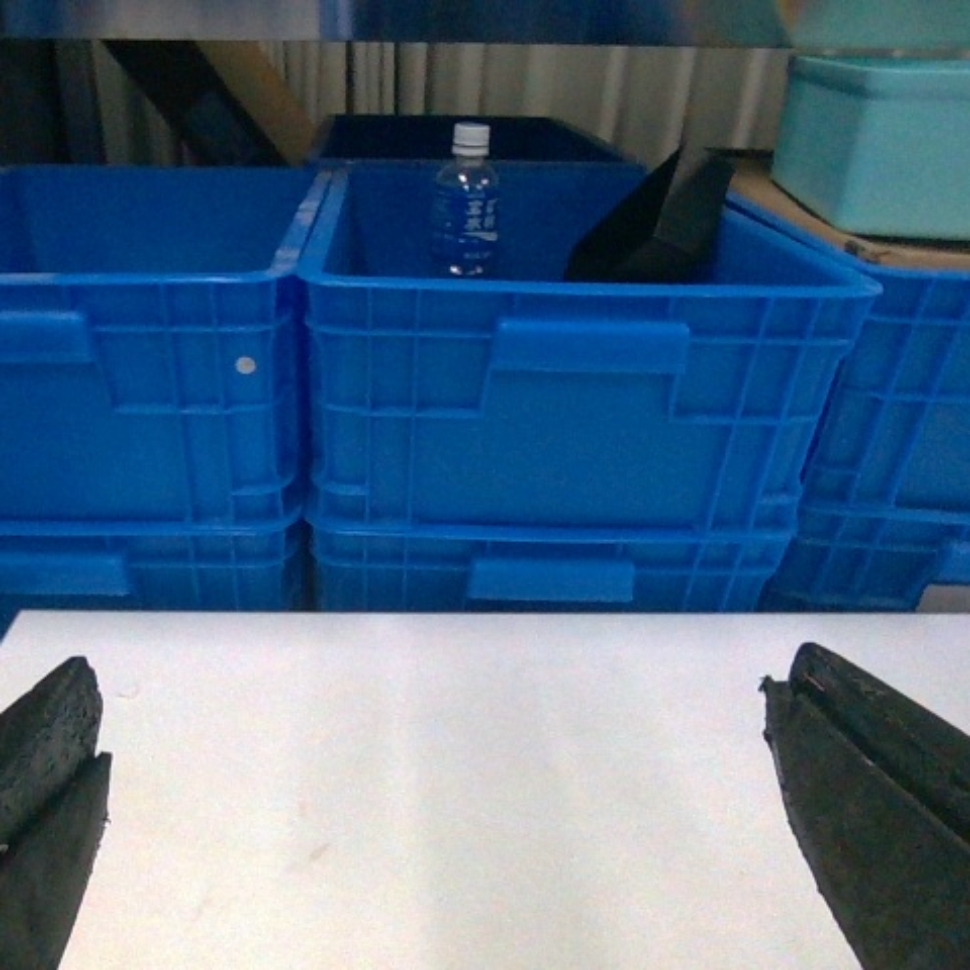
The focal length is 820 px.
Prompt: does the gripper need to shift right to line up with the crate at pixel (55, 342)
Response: no

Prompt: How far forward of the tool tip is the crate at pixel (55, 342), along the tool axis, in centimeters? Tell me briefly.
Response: 34.0 cm from the fingertips.

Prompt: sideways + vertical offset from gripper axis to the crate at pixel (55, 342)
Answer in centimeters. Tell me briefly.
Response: Go 17.4 cm to the left and 7.5 cm down.

